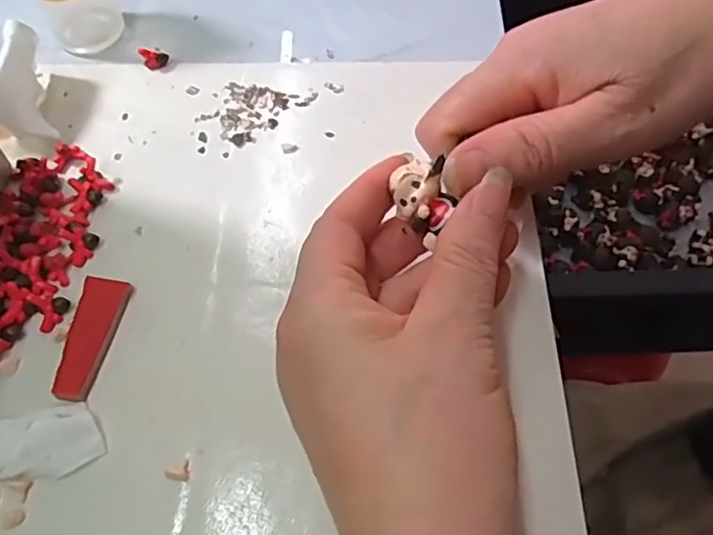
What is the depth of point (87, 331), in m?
0.240
